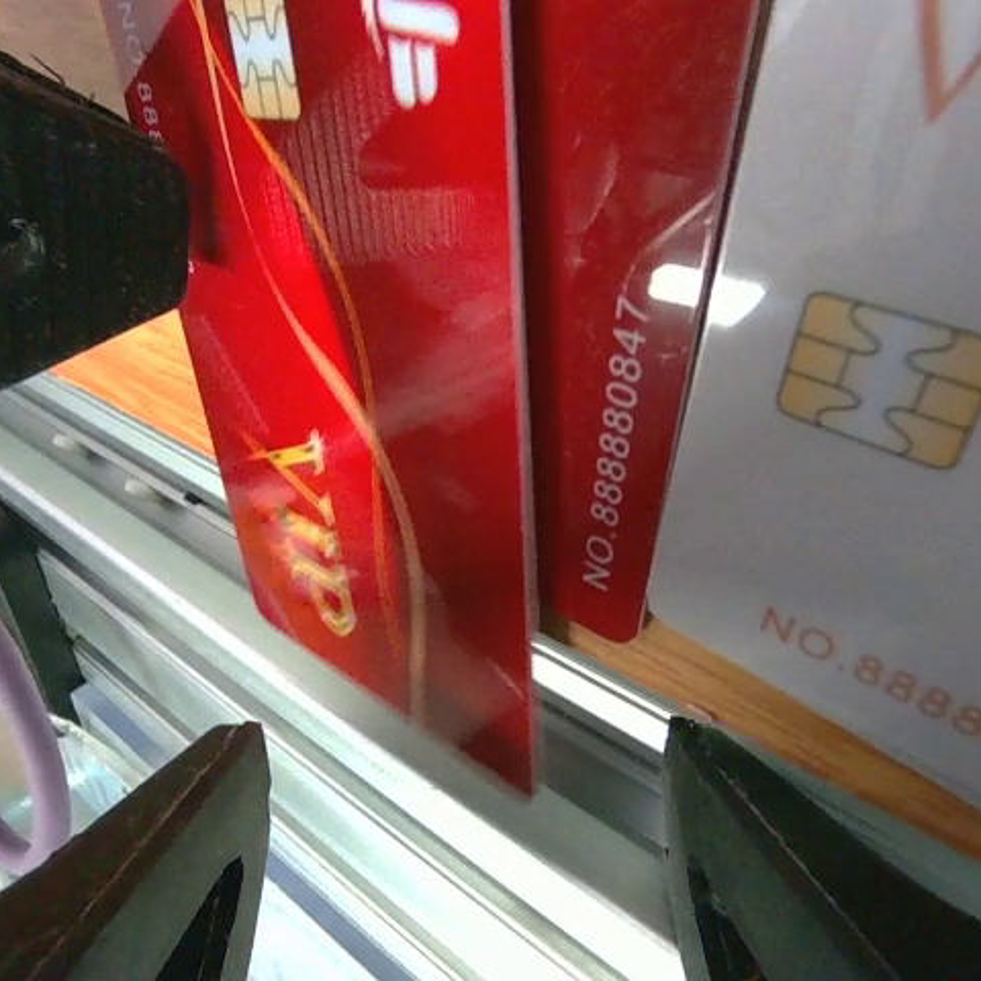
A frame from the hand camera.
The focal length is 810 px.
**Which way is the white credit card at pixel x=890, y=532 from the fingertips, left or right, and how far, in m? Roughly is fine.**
right by 0.03

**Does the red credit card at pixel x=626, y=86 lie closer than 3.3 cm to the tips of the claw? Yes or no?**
no

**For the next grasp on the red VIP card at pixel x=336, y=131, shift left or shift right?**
left

